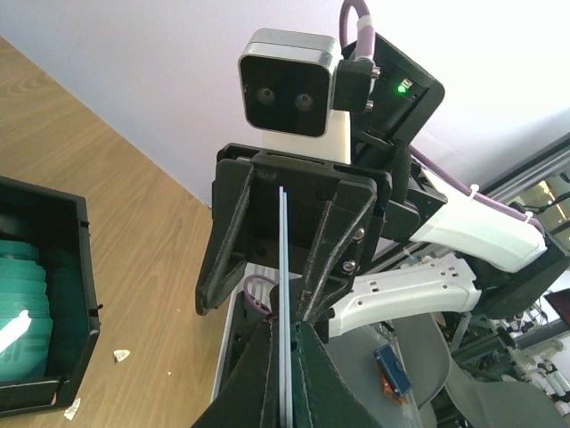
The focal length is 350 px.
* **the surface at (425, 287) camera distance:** 43.1 centimetres
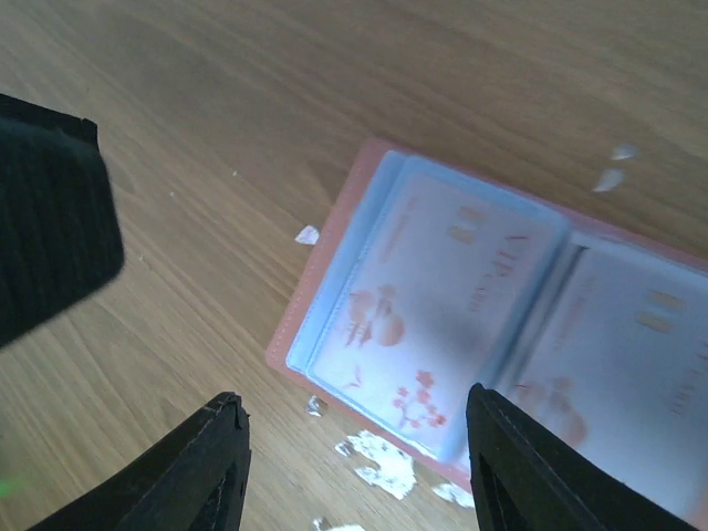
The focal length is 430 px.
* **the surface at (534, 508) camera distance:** 6.6 centimetres
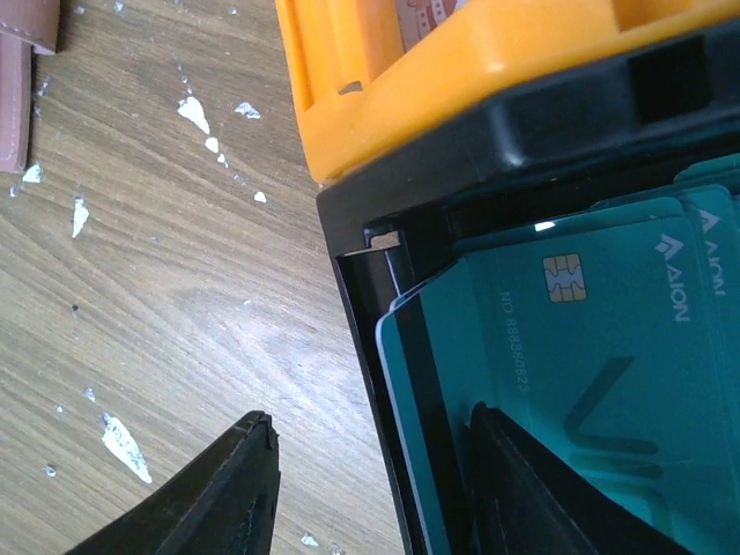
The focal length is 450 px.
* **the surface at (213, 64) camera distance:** 14.0 centimetres
